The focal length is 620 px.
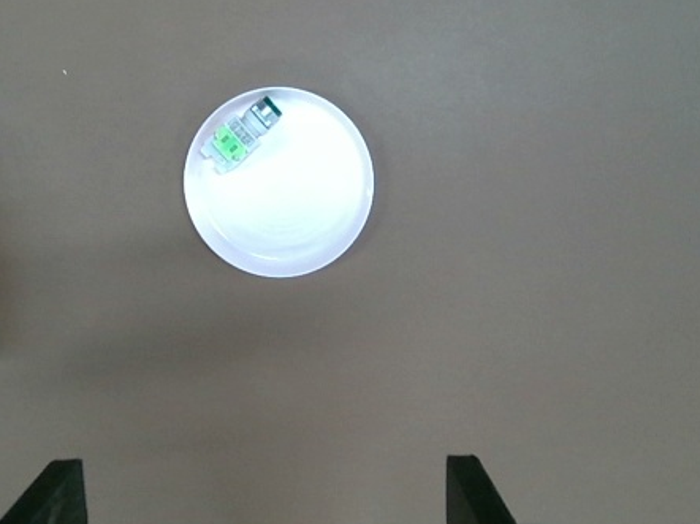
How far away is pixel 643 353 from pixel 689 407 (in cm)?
8.0

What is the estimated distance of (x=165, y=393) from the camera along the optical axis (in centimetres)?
64.5

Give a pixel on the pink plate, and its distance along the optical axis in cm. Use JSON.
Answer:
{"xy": [303, 203], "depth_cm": 60.9}

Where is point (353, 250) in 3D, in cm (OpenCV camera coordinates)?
(0.3, -1.1, 62.4)

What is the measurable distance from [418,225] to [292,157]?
5.66 inches

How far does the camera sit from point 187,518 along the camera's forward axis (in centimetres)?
67.4

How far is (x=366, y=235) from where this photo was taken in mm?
621

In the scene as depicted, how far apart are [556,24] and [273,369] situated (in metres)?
0.442

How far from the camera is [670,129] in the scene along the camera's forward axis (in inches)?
24.17

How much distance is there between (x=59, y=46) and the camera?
57.3 centimetres

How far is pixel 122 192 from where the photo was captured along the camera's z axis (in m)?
0.603

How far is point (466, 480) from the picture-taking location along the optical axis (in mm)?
138

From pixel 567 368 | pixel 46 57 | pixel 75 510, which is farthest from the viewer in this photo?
pixel 567 368

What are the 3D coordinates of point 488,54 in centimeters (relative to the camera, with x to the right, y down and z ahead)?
(13.2, -20.0, 59.3)

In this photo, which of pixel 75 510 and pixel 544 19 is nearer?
pixel 75 510

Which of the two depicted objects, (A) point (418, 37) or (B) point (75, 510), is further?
(A) point (418, 37)

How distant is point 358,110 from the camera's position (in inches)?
23.53

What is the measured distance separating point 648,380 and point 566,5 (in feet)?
1.279
